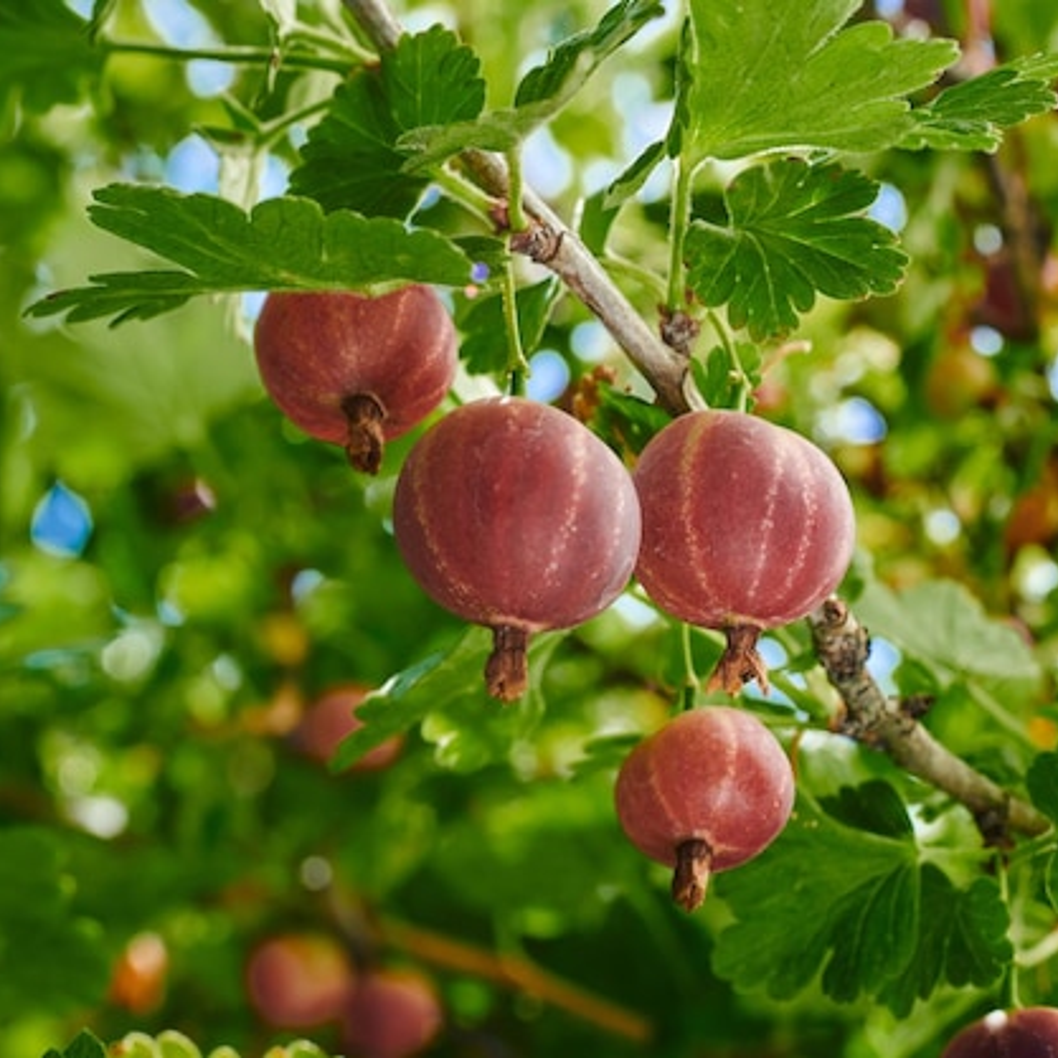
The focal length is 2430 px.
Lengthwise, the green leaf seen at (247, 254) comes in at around 3.5 cm.
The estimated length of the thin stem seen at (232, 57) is 2.4 cm.
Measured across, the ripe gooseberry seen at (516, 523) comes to 1.9 cm.
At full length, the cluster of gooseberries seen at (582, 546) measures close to 5.6 cm.
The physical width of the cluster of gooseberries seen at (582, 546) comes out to 4.0 cm.
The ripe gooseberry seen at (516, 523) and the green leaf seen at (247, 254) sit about 3.3 cm from each other.
